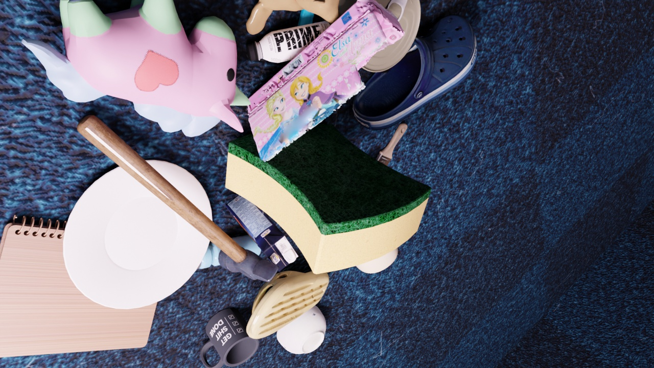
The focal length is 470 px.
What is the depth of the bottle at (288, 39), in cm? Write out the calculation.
Edge pixels: (247, 45), (328, 26)
Actual size: about 11.1 cm
Size in pixels = sqrt((328 - 247)^2 + (45 - 26)^2) = 83 px
Depth = focal length * actual size / size in pixels = 470 * 11.1 / 83 = 62.9 cm
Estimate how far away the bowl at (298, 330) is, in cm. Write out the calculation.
Edge pixels: (281, 346), (324, 317)
Actual size: about 11.3 cm
Size in pixels = sqrt((324 - 281)^2 + (346 - 317)^2) = 52 px
Depth = focal length * actual size / size in pixels = 470 * 11.3 / 52 = 102.1 cm
